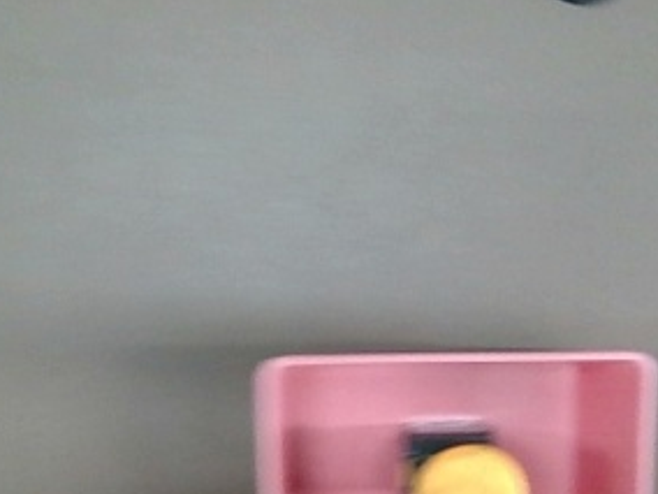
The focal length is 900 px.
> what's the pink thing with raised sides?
It's an open box or tray.
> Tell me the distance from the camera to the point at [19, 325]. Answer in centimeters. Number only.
40.2
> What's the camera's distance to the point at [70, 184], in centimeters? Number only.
40.4
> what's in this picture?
A blurry view of a plain grey surface with a pink open-topped container at the lower right, holding a rounded yellow-orange item and something dark.
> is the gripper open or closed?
Can't tell, the jaws aren't clearly in view.
